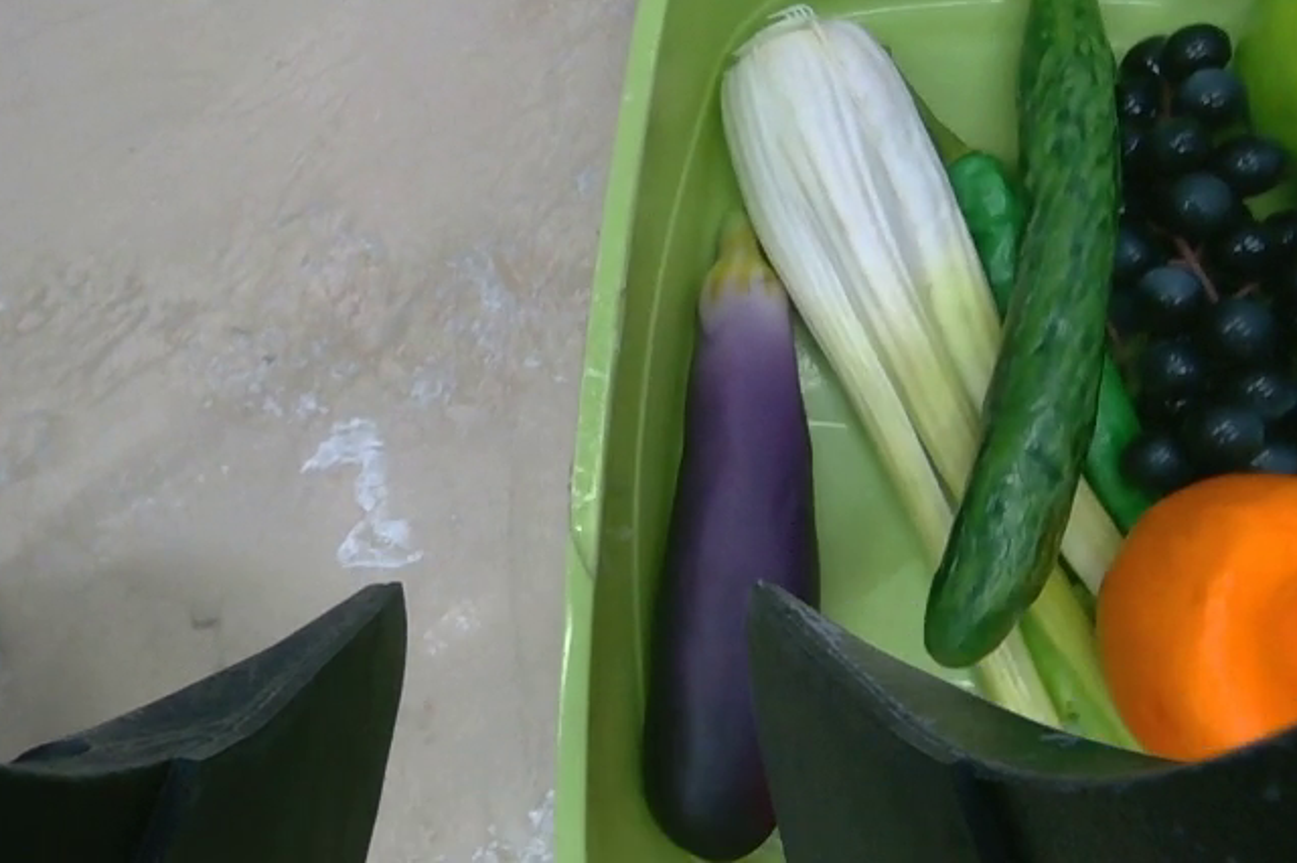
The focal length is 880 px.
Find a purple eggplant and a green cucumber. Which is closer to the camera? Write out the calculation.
Purple eggplant: at (738, 539), depth ≈ 26.1 cm
Green cucumber: at (1044, 391), depth ≈ 23.4 cm
Compare the depths: 23.4 < 26.1
Answer: green cucumber
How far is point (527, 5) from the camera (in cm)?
34.0
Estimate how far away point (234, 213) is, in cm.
35.4
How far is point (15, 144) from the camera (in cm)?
37.6
